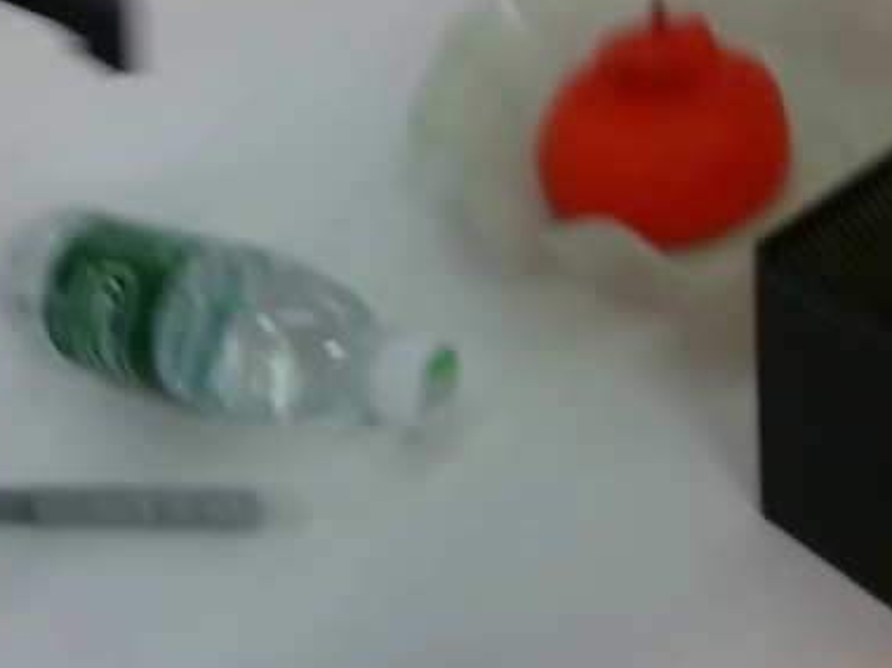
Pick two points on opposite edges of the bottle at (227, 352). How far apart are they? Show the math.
True size ~ 5.9 cm
Endpoints: (212, 413), (254, 247)
Apparent size = sqrt((254 - 212)**2 + (413 - 247)**2) = 171 px
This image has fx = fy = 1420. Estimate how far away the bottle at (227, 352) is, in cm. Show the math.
Distance = focal length * true size / apparent size = 1420 * 5.9 / 171 = 49.0 cm
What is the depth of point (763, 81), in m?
0.50
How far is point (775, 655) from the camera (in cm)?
39.3
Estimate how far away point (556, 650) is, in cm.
41.1
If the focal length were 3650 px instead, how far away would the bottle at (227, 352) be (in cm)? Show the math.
Distance = focal length * true size / apparent size = 3650 * 5.9 / 171 = 125.9 cm
